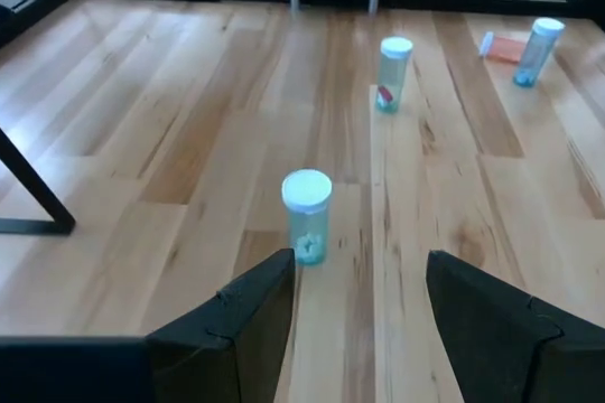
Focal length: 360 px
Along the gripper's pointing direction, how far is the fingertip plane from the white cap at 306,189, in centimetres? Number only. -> 8.5
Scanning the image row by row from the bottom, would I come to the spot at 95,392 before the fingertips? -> yes
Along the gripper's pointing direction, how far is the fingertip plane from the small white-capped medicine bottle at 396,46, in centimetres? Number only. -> 22.9
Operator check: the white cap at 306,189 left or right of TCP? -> left
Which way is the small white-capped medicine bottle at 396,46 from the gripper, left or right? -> right
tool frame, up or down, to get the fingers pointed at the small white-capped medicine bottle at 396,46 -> up
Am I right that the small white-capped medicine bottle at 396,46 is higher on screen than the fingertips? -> yes
